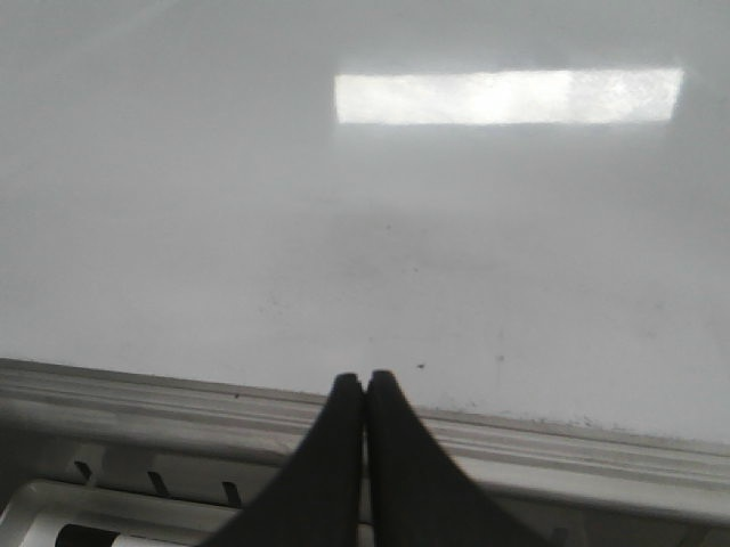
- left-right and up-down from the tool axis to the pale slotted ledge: 84 millimeters to the right, 44 millimeters down
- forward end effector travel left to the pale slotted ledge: 30 millimeters
